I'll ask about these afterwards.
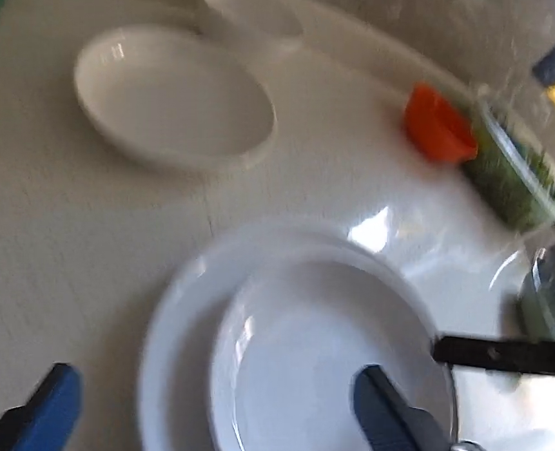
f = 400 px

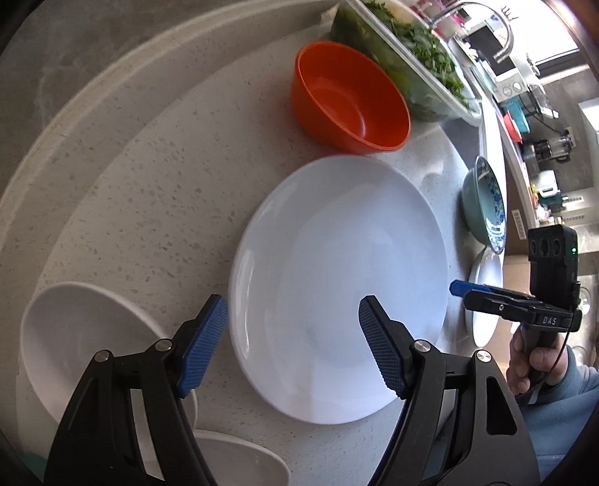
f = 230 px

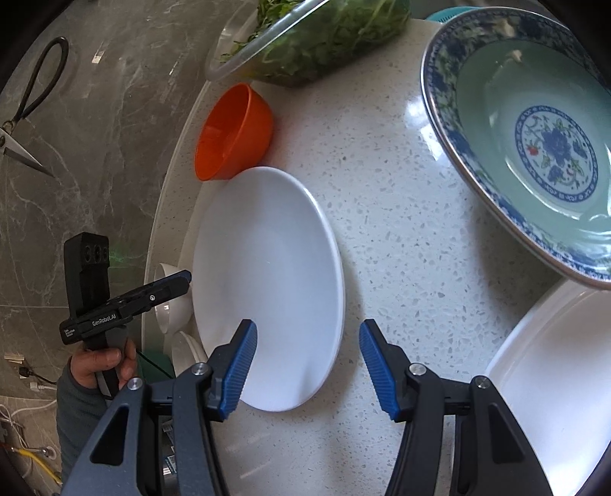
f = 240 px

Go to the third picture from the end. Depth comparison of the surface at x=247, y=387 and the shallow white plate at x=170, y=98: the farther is the shallow white plate at x=170, y=98.
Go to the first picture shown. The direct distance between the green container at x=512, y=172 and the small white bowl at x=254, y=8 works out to 387 millimetres.
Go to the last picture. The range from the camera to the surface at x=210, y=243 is 293 millimetres.
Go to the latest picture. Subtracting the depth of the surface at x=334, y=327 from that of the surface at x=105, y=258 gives 26 millimetres.
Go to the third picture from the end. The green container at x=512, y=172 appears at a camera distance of 461 millimetres.
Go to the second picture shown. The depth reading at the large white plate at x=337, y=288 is 165 millimetres.
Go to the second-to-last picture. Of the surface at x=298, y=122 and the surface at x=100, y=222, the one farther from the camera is the surface at x=298, y=122.
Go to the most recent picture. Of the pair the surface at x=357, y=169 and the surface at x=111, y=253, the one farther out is the surface at x=111, y=253.
